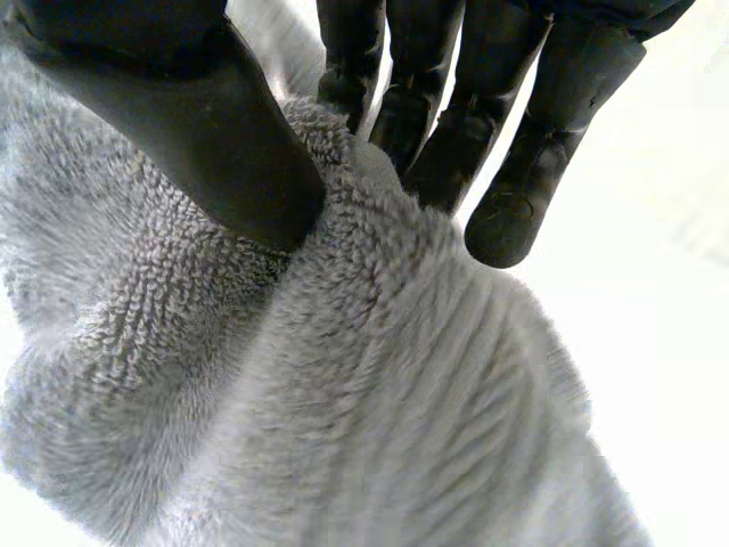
For the point at (630, 217) versus the point at (668, 272), closer to the camera is the point at (668, 272).
The depth of the point at (685, 119) is 0.51 metres.
The point at (633, 135) has a depth from the camera of 0.56 metres.
